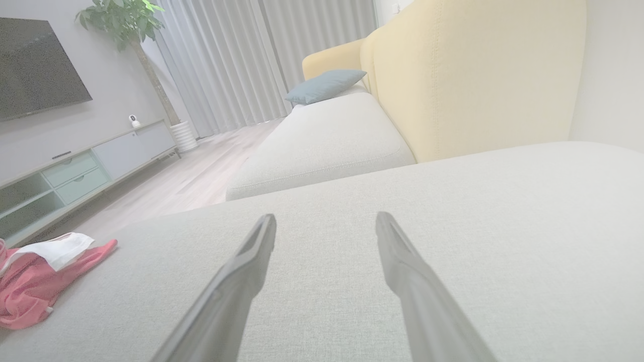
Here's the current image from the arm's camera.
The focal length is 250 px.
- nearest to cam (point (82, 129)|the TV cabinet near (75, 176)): The TV cabinet near (75, 176).
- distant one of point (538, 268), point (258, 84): Point (258, 84).
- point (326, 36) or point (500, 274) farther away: Point (326, 36).
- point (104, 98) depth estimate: 255 cm.
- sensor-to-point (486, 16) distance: 42 cm.
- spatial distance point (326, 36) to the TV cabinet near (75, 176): 316 cm.
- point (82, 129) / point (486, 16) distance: 321 cm.
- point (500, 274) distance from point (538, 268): 3 cm.
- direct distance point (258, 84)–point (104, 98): 186 cm.
